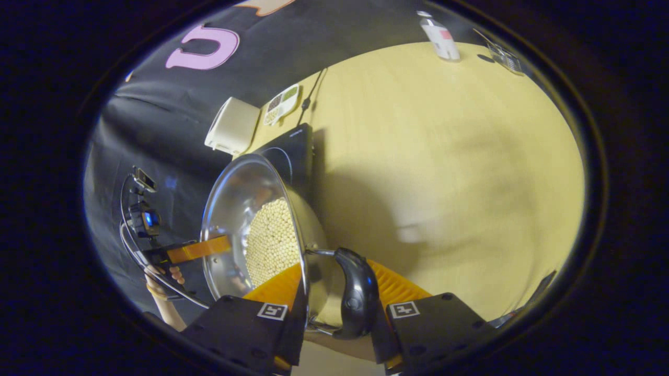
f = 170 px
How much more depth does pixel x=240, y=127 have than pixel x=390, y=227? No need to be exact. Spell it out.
Nine inches
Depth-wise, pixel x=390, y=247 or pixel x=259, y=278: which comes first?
Pixel x=390, y=247
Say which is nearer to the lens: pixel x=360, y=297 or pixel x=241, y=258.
Pixel x=360, y=297
